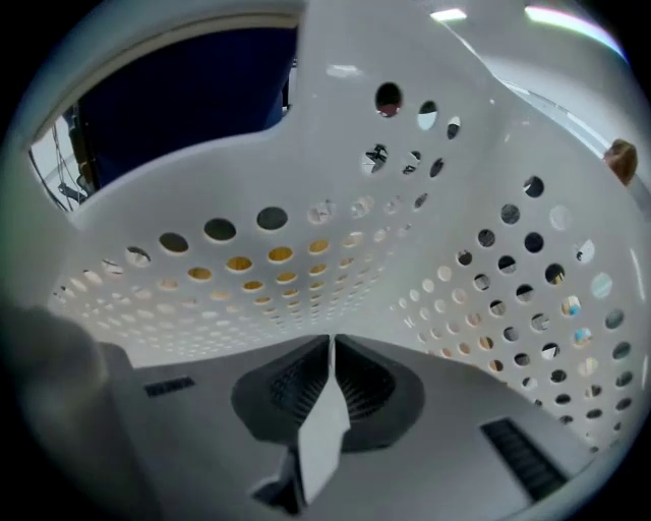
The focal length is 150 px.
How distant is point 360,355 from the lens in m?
0.077

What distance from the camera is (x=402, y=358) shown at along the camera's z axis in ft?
0.211

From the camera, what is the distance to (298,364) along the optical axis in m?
0.071

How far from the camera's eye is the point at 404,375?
0.054 m

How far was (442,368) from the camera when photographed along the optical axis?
0.050 meters

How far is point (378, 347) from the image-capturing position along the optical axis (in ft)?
0.259

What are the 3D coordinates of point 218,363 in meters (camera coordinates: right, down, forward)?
(-0.051, 0.047, 0.051)

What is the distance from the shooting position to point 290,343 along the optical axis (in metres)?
0.087

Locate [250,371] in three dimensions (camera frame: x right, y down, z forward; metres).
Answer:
(-0.035, 0.049, 0.053)

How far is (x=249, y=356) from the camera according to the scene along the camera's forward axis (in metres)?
0.063
